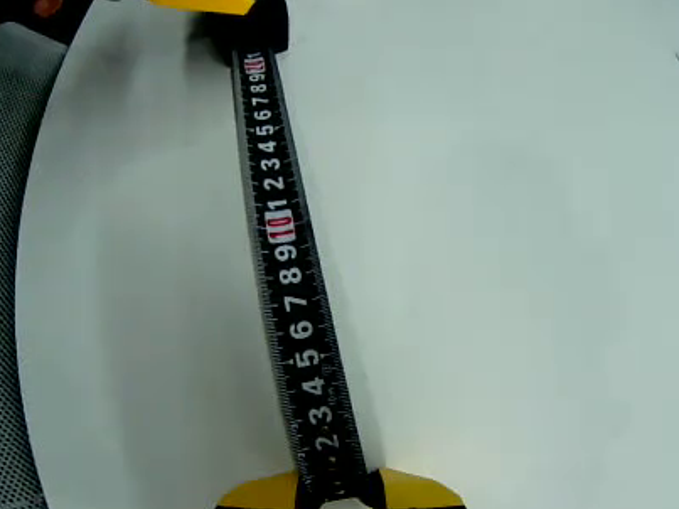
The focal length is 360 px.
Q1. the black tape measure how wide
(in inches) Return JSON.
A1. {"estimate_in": 0.9}

